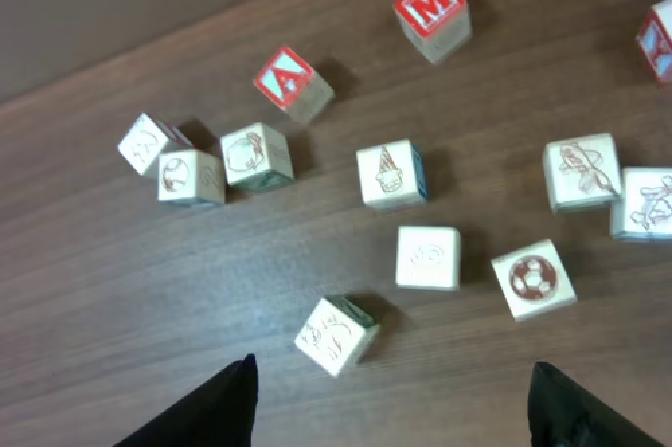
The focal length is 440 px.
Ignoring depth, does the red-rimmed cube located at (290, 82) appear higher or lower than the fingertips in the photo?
higher

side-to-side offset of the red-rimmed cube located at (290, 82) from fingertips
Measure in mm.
left 60

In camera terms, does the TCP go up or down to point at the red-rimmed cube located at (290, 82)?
up

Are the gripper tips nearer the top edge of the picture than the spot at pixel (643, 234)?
no

